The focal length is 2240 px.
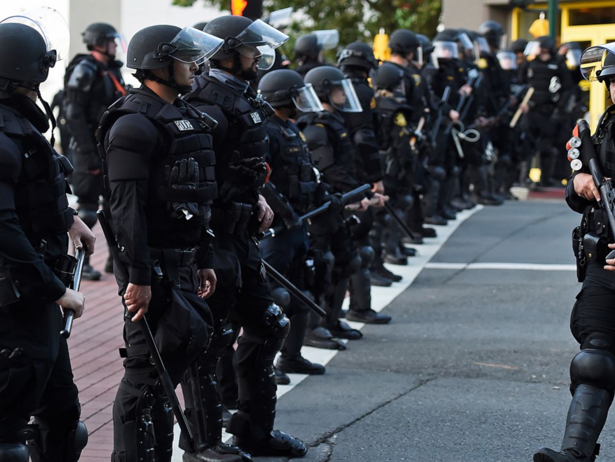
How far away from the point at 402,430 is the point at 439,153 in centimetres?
1482

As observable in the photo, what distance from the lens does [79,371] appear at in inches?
568

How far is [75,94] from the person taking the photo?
20653 millimetres

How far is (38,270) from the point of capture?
325 inches

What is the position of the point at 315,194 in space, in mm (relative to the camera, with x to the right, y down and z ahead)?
(55, -235, 14562)

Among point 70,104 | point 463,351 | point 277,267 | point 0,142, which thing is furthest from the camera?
point 70,104

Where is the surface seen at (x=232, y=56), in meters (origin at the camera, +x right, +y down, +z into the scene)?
(-0.37, -0.87, 11.21)

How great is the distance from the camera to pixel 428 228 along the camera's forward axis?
1053 inches

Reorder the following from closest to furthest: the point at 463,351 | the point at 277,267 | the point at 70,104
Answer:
the point at 277,267
the point at 463,351
the point at 70,104

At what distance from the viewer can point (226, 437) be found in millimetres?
11573

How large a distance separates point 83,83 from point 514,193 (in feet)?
49.5

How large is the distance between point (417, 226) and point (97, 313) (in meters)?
8.21

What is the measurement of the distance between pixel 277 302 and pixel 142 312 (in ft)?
12.6

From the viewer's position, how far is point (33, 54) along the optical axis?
8647 millimetres

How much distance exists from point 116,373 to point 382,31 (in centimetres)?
1638

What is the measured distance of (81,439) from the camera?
9169 mm

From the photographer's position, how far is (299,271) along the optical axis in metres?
13.9

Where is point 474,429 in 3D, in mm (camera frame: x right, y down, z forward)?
(894, 1062, 11987)

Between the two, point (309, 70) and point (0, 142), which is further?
point (309, 70)

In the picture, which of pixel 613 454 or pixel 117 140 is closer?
pixel 117 140

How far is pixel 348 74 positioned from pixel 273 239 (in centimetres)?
600

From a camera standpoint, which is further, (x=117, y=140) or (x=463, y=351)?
(x=463, y=351)

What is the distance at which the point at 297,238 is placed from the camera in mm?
13516
